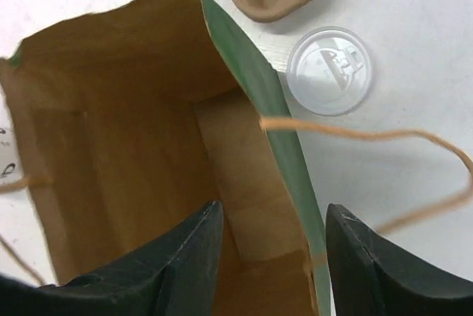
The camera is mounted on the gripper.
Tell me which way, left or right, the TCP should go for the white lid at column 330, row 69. right
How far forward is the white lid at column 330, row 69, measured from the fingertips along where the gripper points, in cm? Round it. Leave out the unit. 27
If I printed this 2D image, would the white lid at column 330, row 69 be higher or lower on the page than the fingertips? higher
